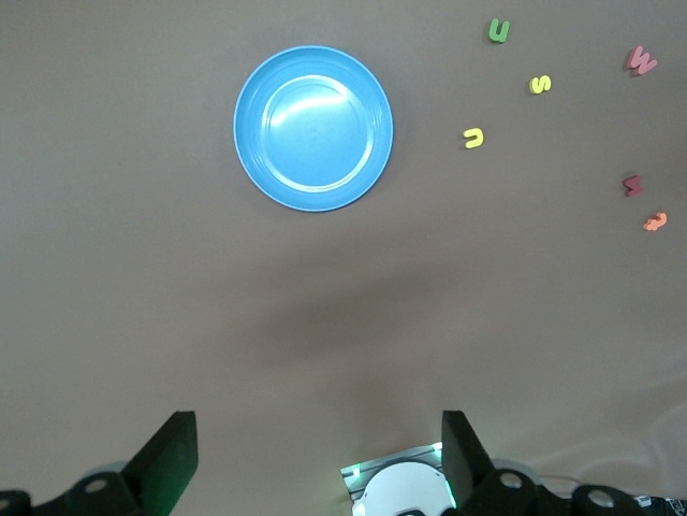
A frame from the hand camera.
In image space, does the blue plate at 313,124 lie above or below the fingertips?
above

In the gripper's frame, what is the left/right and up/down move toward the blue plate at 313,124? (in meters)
left: 0.032 m, up: 0.206 m

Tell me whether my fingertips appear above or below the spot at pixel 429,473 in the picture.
above

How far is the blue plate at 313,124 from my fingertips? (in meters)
0.437 m

